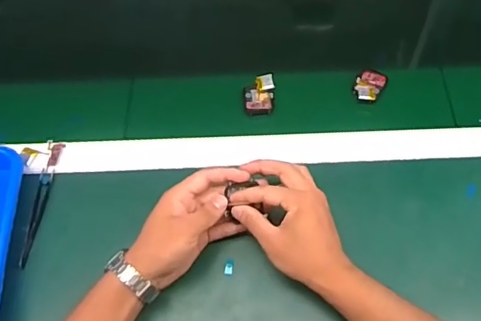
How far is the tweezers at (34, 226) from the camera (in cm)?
53.0
